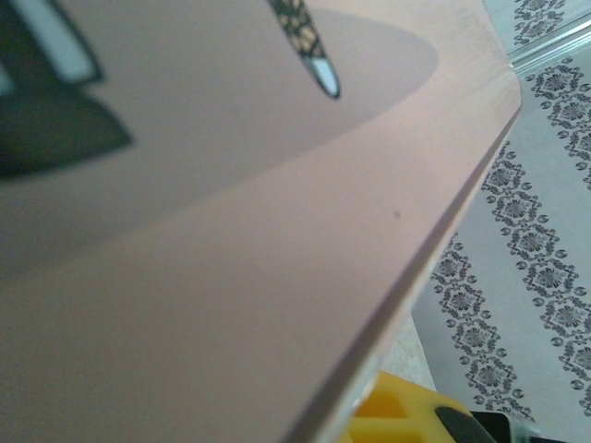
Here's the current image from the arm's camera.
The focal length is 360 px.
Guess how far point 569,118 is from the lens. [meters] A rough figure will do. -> 0.58 m
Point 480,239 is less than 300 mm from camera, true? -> no
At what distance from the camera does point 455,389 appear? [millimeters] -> 582 mm
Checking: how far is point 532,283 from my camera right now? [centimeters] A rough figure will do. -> 56 cm
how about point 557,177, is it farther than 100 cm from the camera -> no
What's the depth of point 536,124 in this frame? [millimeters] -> 607 mm
